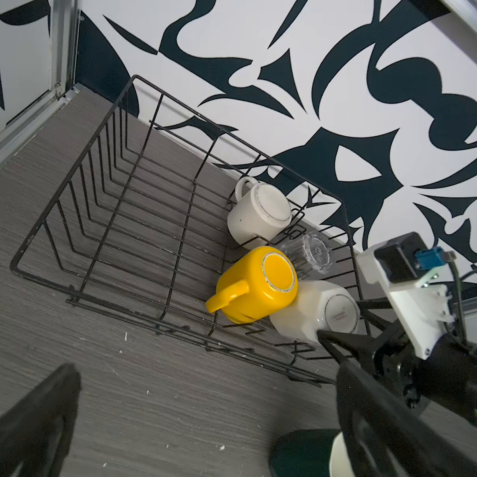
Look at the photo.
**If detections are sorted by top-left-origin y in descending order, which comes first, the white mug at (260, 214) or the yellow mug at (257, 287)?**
The yellow mug.

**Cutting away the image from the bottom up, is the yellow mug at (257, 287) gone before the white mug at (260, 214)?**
Yes.

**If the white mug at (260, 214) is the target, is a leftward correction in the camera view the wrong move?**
Yes.

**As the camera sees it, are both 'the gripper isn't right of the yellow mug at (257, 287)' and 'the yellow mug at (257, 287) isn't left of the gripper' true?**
Yes.

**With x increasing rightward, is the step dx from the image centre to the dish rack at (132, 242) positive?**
No.

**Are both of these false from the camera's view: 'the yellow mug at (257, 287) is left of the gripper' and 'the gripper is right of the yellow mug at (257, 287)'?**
Yes.

